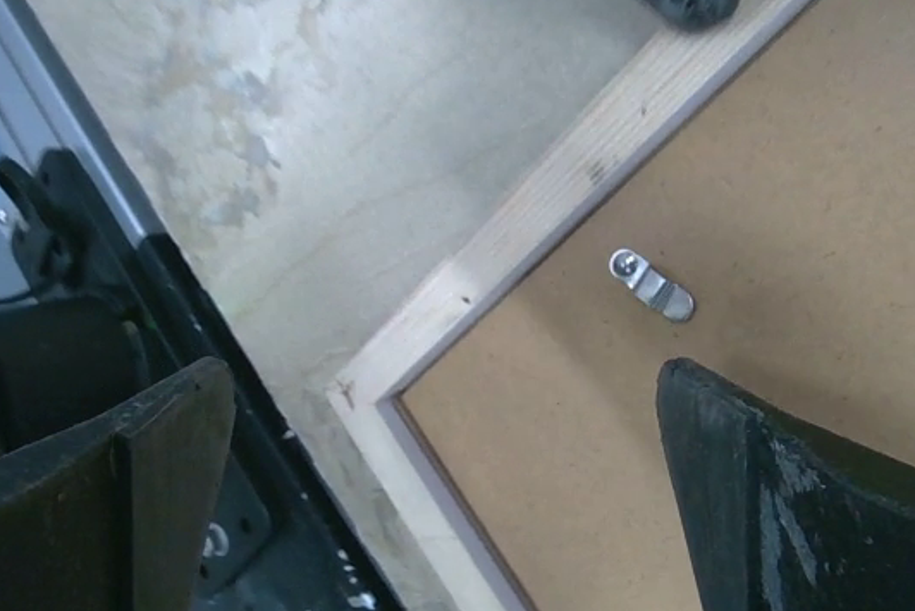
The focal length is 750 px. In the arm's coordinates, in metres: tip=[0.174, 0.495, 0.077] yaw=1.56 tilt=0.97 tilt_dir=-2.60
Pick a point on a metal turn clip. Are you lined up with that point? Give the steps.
Metal turn clip: at (652, 284)
Going straight down, the gripper lands at: (566, 338)
Gap right in the picture ~ 0.024 m
Gap up in the picture ~ 0.014 m
Picture right, in the arm's axes = (cos(yaw), sin(yaw)) = (cos(1.56), sin(1.56)) = (0.011, 1.000)
Picture up, in the arm's axes = (-sin(yaw), cos(yaw)) = (-1.000, 0.011)
Move = gap right * picture right + gap up * picture up = 0.024 * (0.011, 1.000) + 0.014 * (-1.000, 0.011) = (-0.014, 0.024) m
Goal = tip + move = (0.174, 0.495) + (-0.014, 0.024) = (0.160, 0.519) m
Distance to move = sqrt((-0.014)**2 + 0.024**2) = 0.028 m
Lined up (within 0.02 m)? 0.028 >= 0.02, so no
